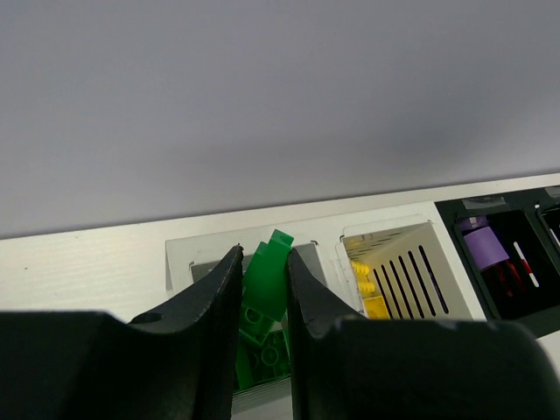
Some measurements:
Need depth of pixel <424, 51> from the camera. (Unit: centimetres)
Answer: 21.0 cm
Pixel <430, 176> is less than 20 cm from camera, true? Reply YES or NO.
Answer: NO
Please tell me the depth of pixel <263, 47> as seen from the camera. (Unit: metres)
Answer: 0.177 m
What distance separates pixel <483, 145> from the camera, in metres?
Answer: 0.370 m
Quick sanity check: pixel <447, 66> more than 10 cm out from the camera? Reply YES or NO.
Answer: YES
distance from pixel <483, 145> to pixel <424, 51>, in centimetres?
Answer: 20.9 cm
